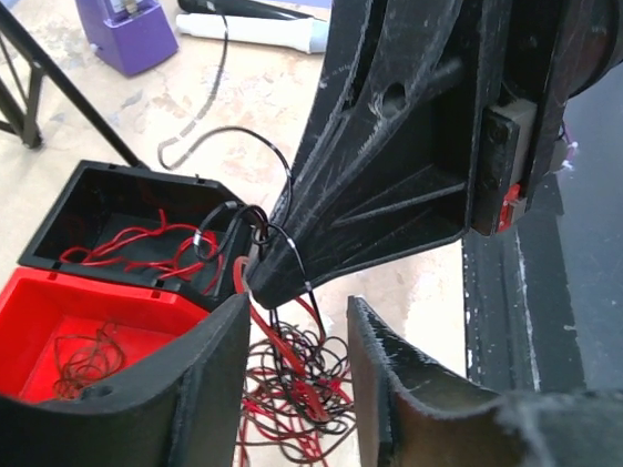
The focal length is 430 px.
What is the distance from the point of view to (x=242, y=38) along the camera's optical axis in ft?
2.134

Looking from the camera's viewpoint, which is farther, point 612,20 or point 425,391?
point 612,20

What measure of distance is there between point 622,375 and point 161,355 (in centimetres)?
46.6

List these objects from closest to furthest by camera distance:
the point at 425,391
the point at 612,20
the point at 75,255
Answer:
1. the point at 425,391
2. the point at 612,20
3. the point at 75,255

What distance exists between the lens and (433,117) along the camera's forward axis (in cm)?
13.5

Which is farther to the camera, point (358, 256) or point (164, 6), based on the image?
point (164, 6)

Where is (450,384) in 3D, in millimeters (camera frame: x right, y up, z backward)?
(25, -27, -75)

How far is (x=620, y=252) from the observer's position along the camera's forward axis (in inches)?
18.80

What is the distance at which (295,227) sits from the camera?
0.136 m

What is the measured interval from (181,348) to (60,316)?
0.379 meters

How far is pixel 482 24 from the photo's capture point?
0.104m

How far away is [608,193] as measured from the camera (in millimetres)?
524

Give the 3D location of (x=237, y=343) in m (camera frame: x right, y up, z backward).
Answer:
(-0.020, -0.030, -0.119)

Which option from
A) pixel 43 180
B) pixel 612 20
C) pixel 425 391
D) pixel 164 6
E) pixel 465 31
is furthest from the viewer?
pixel 164 6

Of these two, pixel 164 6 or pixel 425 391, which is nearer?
pixel 425 391

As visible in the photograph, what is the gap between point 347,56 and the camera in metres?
0.128

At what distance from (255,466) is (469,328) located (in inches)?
9.39

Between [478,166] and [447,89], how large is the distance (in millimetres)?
32

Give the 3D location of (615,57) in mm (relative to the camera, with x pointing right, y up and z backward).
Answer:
(103, 60, -142)

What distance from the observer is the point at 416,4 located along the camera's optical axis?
0.341 feet

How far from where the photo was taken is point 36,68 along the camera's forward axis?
400 mm

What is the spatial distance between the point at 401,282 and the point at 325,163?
1.137ft

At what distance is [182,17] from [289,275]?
25.15 inches
